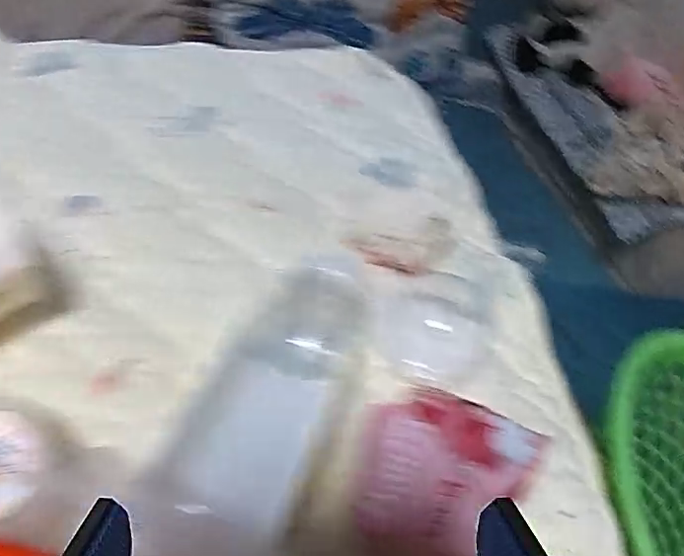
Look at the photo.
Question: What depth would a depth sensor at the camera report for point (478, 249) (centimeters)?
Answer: 41.9 centimeters.

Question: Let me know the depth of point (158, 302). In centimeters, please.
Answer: 30.4 centimeters.

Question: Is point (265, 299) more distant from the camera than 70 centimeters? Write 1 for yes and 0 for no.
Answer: 0

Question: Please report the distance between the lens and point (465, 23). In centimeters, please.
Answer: 123.1 centimeters.

